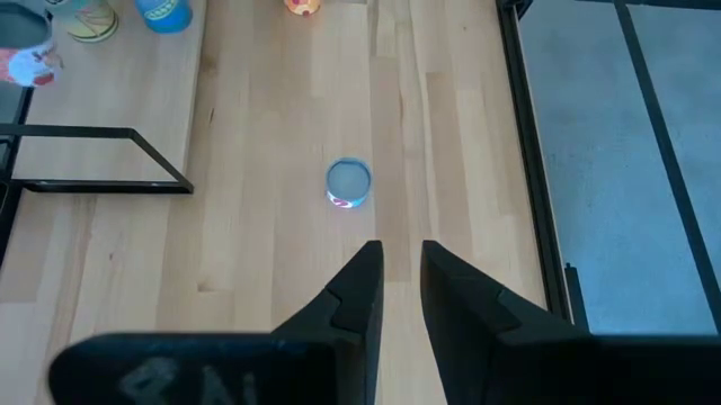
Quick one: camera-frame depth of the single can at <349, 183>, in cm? I'd estimate 51.1 cm.
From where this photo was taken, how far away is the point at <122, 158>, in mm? 463 mm, roughly.
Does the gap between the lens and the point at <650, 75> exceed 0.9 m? yes
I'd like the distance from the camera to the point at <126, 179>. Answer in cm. Close to 45.6 cm.
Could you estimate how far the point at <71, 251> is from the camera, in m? That's 0.465 m.
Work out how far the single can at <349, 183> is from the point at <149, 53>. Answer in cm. roughly 33.9 cm
